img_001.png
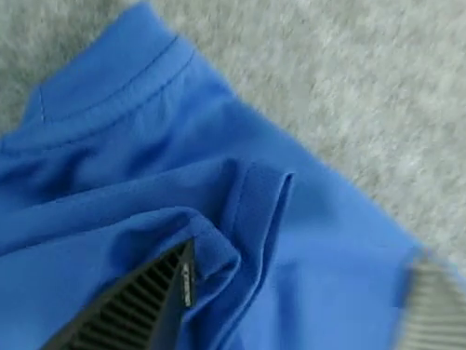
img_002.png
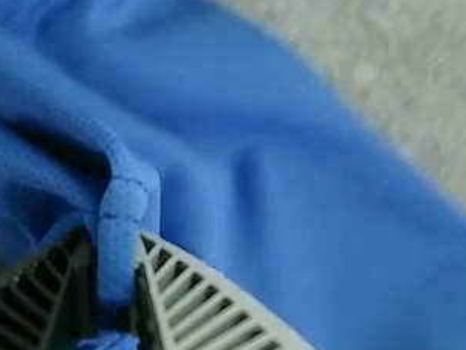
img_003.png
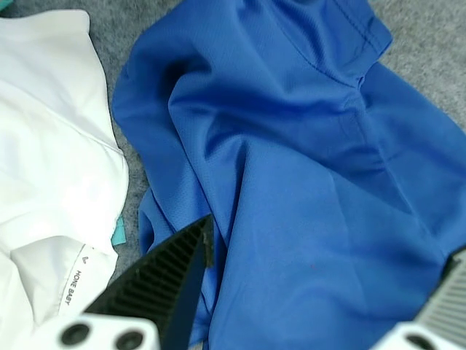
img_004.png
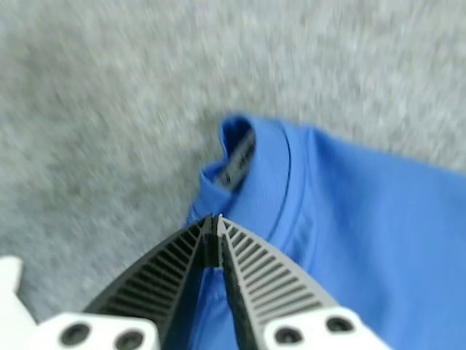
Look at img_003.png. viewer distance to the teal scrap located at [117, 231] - 9.1 inches.
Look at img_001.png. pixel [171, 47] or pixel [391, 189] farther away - Pixel [391, 189].
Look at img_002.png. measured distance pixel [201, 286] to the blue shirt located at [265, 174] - 4.8 inches.
